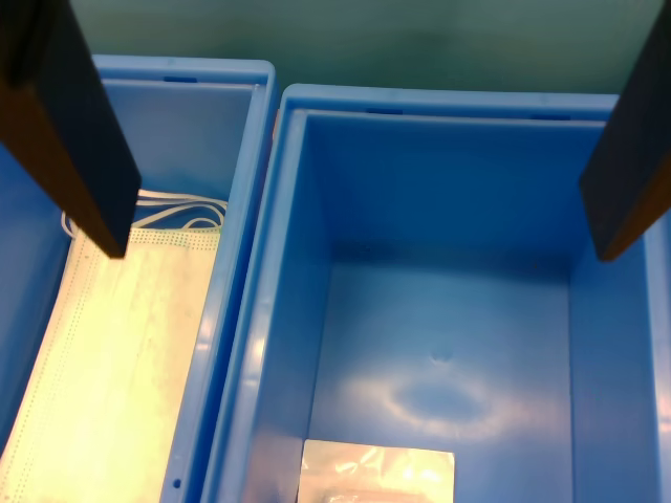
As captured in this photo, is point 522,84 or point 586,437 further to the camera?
point 522,84

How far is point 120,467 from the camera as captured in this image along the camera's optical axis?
1.009ft

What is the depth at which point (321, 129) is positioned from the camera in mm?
273

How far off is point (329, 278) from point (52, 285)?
15.4 cm

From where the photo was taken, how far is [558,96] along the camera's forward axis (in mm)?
254

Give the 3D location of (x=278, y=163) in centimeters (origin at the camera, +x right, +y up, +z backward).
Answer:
(-2.4, 3.4, -25.8)

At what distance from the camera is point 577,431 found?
305 millimetres

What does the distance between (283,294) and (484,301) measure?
14.4 cm

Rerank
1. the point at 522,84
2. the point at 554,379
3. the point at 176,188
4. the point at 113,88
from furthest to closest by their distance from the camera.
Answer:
the point at 522,84 > the point at 176,188 > the point at 554,379 > the point at 113,88

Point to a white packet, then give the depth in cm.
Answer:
(377,473), 30.4 cm

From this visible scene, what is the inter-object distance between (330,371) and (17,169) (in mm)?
192

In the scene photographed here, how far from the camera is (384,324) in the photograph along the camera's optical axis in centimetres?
34.5

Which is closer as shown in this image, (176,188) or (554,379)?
(554,379)

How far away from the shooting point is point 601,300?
285 millimetres

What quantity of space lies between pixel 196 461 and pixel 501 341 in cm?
18.3

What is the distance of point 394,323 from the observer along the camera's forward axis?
1.132 ft

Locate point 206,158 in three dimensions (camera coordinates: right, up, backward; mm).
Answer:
(-67, 47, -329)

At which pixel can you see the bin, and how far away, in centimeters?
[440, 189], 30.5 centimeters

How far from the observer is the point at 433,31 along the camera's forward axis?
0.43m
